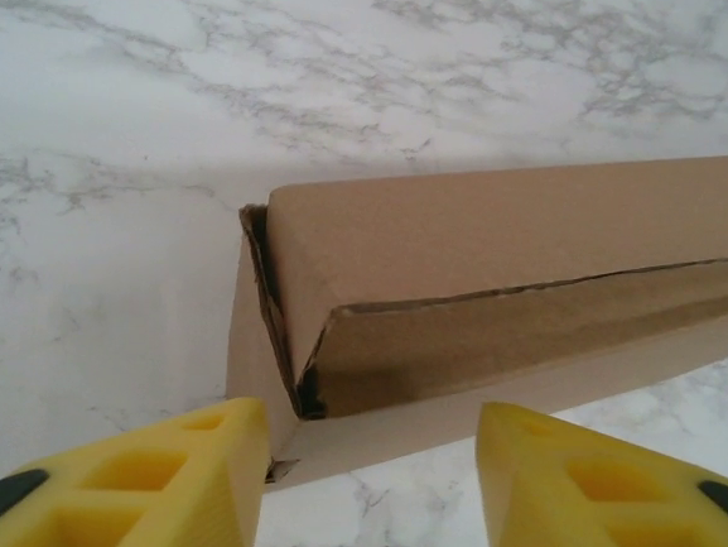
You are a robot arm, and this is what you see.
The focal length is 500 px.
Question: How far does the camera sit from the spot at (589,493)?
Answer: approx. 71 mm

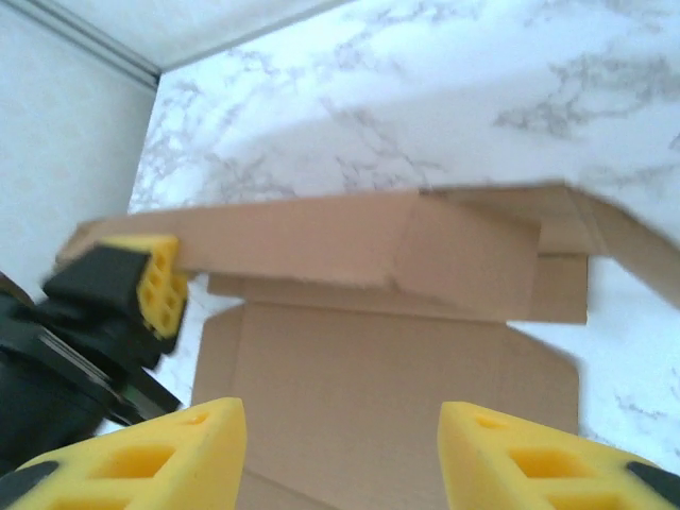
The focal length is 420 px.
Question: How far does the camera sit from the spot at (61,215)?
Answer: approx. 629 mm

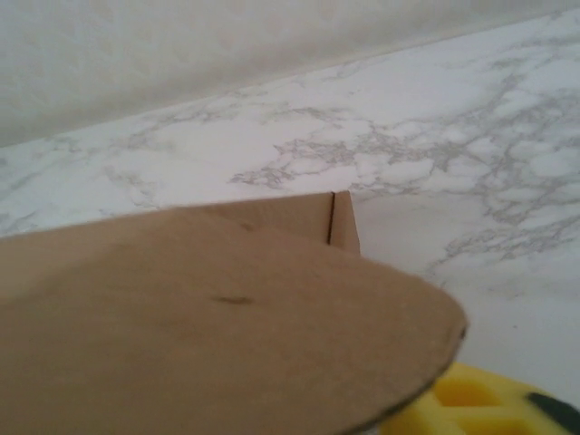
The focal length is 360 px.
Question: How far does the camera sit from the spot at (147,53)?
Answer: approx. 461 mm

